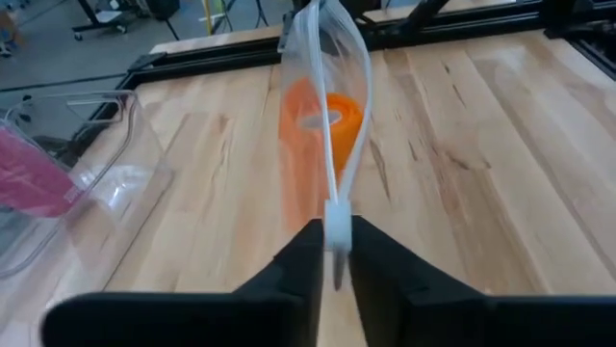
The point at (172, 136) vs the point at (47, 166): is the first one nearer the camera? (yes/no) -> no
How far is it from the point at (47, 166) over to the point at (48, 282) (metres)? -> It's about 0.129 m.
Please give distance of the point at (172, 136) from the point at (384, 280). In metres, please. -> Roughly 0.458 m in a straight line.
